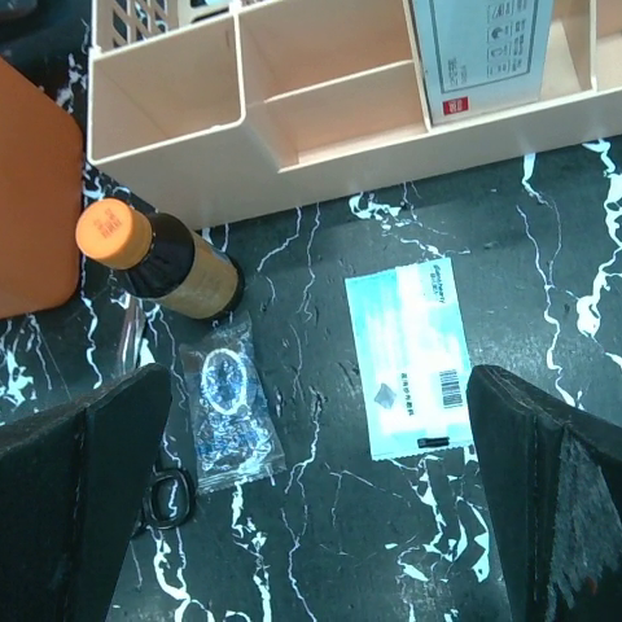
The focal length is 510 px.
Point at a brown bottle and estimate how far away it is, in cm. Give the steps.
Location: (165, 264)
Edge pixels: (132, 293), (184, 225)
Apparent span = √((184 - 132)² + (293 - 225)²) = 86 px
Real span ≈ 4.2 cm
Distance from the camera = focal length × real span / apparent span = 510 × 4.2 / 86 = 24.9 cm
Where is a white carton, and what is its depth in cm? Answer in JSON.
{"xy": [481, 46], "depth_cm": 21.6}
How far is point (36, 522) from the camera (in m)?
0.081
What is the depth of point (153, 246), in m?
0.236
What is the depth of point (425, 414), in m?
0.264
